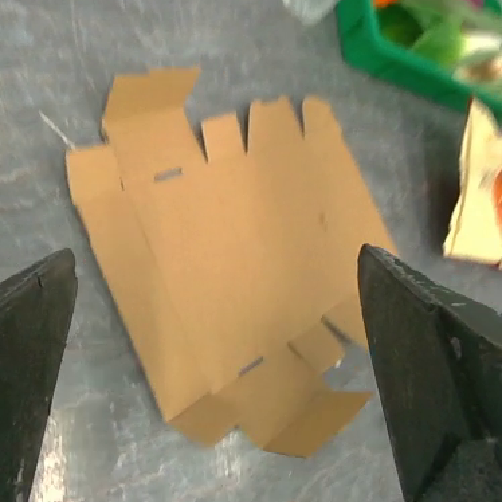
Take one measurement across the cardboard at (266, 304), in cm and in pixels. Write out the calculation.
Real span ≈ 32.2 cm
Opposite edges: (168, 69), (324, 441)
Span in pixels = √((324 - 168)² + (441 - 69)²) = 403 px
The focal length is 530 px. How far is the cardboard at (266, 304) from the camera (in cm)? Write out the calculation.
Depth = focal length × real span / span in pixels = 530 × 32.2 / 403 = 42.3 cm
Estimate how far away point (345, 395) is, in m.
0.45
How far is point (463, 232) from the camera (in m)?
0.61
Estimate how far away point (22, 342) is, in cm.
11.0
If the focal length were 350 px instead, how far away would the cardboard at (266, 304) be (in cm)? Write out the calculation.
Depth = focal length × real span / span in pixels = 350 × 32.2 / 403 = 28.0 cm
